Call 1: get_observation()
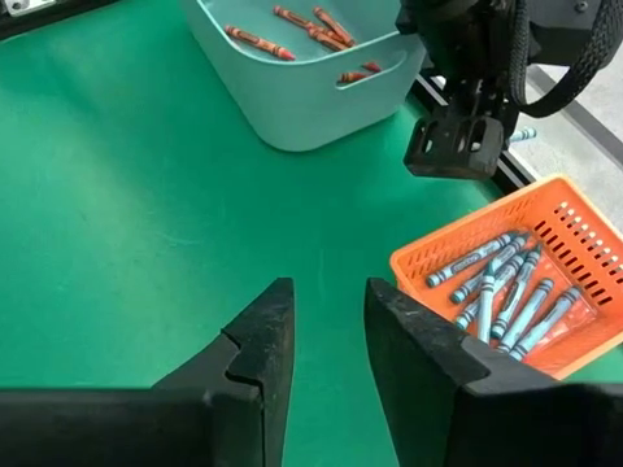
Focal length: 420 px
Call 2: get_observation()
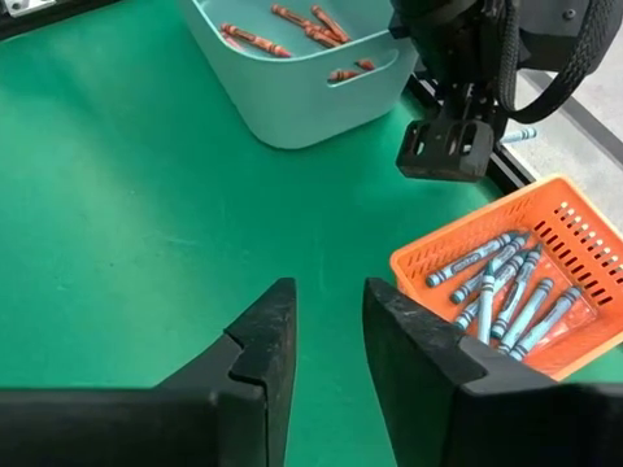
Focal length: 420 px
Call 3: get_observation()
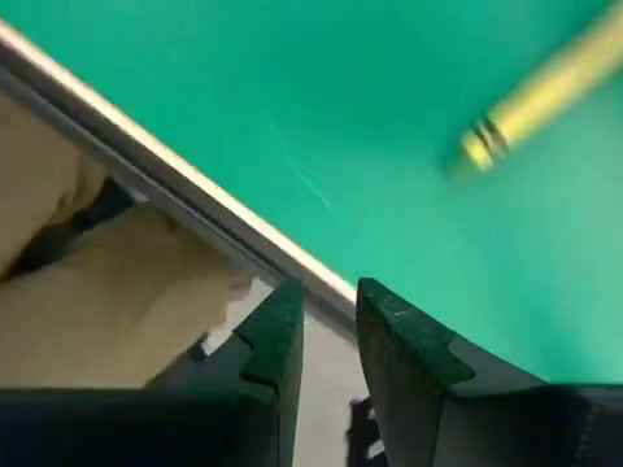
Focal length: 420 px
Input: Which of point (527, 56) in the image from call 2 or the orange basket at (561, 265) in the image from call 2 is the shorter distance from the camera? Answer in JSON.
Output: {"estimate": "point (527, 56) in the image from call 2"}
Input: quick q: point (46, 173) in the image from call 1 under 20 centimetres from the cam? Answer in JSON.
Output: {"estimate": false}
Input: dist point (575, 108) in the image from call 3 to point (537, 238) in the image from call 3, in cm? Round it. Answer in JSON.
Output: {"estimate_cm": 5}
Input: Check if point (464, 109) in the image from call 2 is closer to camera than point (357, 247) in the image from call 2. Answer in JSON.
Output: {"estimate": true}
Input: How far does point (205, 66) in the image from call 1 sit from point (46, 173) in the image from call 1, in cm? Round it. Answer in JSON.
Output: {"estimate_cm": 19}
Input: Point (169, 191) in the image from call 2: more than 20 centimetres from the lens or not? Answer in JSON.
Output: {"estimate": true}
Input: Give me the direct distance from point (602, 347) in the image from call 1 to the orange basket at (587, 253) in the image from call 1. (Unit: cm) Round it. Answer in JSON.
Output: {"estimate_cm": 8}
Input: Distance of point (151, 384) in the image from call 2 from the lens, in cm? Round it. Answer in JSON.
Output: {"estimate_cm": 29}
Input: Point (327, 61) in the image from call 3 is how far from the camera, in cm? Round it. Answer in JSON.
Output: {"estimate_cm": 15}
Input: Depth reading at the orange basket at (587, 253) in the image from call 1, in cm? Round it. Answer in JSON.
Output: {"estimate_cm": 31}
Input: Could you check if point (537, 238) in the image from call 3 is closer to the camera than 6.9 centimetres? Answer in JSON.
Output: {"estimate": false}
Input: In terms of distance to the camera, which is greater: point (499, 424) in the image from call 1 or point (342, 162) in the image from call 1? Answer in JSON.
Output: {"estimate": "point (342, 162) in the image from call 1"}
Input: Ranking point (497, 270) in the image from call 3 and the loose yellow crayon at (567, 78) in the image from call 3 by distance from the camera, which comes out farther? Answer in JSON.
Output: {"estimate": "point (497, 270) in the image from call 3"}
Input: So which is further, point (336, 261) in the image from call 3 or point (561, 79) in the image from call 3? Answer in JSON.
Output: {"estimate": "point (336, 261) in the image from call 3"}
